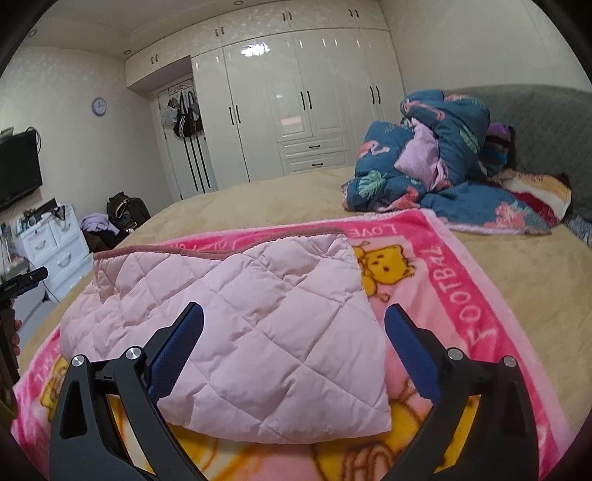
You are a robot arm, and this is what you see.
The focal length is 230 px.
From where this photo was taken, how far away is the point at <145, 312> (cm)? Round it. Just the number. 26
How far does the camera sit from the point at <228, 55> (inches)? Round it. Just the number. 72
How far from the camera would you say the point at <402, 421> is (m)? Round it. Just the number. 0.16
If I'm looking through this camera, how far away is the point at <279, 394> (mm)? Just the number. 154
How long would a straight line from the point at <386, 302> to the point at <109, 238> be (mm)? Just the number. 1909
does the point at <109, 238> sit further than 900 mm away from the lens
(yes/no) yes
